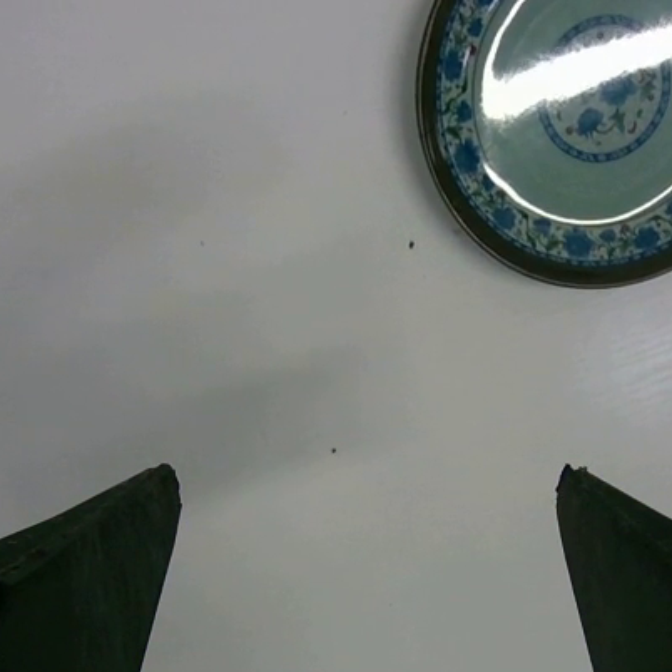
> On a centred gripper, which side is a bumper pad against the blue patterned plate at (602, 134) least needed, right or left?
Left
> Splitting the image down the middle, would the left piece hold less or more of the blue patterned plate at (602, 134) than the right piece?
Less
